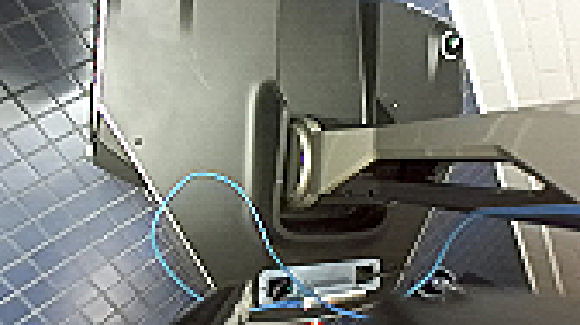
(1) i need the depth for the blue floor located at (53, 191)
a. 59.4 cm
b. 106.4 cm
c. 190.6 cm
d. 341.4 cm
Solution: a
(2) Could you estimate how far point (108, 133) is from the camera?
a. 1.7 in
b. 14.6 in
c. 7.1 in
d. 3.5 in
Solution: b
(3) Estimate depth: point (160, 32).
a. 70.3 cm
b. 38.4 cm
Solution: b
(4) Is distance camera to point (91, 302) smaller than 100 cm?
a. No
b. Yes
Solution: b
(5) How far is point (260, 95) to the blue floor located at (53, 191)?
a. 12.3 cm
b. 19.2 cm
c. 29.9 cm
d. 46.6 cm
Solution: d
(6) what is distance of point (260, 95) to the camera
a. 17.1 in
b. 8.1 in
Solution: a
